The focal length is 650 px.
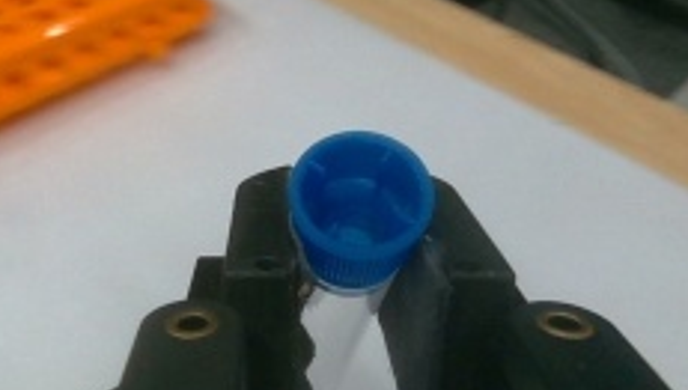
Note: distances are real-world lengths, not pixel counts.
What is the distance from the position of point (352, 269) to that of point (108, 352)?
0.199 meters

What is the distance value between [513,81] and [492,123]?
0.258ft

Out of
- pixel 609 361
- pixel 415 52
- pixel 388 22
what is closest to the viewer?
pixel 609 361

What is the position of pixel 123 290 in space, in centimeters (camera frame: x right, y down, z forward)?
(-9.5, 4.1, 27.0)

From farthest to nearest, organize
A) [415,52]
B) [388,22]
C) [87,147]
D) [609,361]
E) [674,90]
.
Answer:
[674,90] → [388,22] → [415,52] → [87,147] → [609,361]

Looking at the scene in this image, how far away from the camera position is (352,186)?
85 mm

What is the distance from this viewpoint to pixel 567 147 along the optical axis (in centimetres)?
36.3

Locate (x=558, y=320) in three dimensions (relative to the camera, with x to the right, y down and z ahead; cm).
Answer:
(2.3, 1.4, 7.3)

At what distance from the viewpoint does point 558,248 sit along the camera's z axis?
0.312 meters

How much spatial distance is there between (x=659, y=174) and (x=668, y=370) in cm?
12.0

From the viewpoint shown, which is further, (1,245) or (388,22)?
(388,22)

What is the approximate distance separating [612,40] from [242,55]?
4.809ft

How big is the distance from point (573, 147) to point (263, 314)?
1.050 ft

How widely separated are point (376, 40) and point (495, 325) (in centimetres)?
36.1

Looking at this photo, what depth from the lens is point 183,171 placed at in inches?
12.70

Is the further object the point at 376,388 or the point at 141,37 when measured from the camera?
the point at 141,37

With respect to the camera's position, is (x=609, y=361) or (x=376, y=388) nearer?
(x=609, y=361)

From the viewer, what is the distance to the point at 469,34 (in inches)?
18.57

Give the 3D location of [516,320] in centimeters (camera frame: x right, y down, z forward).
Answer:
(1.8, 1.4, 7.3)

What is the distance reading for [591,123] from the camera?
0.415 m

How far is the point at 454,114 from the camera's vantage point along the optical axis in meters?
0.374

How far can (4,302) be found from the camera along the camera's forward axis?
0.850 ft

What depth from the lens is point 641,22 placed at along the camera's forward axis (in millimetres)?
1712
